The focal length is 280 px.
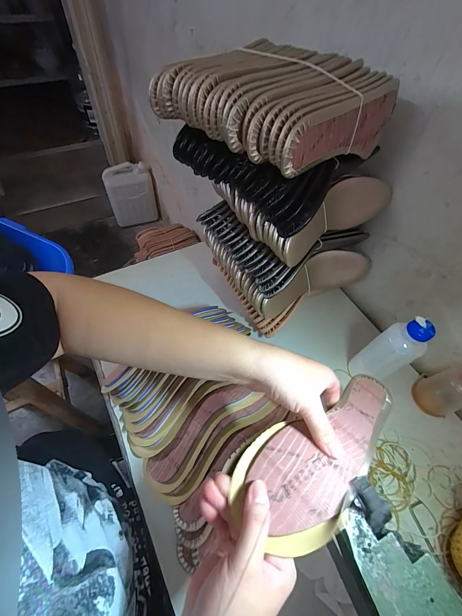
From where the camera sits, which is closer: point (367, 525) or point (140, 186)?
point (367, 525)

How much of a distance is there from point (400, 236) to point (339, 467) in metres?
0.375

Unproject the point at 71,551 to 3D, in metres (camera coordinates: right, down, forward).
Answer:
(-0.132, 0.200, 0.224)

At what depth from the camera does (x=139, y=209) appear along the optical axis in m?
1.693

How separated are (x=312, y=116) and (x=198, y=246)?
0.433 m

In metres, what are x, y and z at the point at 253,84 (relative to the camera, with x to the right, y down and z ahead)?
(0.021, -0.208, 0.263)

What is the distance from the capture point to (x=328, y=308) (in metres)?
0.603

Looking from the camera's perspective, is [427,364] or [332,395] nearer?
[332,395]

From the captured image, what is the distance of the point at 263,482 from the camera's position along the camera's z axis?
25.2 centimetres

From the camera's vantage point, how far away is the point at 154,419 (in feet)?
1.367

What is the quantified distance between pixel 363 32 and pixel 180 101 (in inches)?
12.05

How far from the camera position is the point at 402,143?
1.332 feet

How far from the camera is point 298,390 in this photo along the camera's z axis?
259 mm

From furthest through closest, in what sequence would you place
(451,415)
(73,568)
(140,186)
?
(140,186) > (451,415) > (73,568)

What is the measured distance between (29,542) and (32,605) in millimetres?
42

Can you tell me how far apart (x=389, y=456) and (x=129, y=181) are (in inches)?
65.47

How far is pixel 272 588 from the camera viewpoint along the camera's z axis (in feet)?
0.699

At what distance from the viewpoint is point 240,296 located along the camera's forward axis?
0.553 metres

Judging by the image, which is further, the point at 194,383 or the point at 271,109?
the point at 194,383

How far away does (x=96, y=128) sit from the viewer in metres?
1.700

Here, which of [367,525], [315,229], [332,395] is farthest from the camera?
[315,229]

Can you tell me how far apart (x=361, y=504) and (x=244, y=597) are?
0.398 feet

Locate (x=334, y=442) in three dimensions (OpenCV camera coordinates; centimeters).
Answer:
(9.9, 13.0, 26.8)
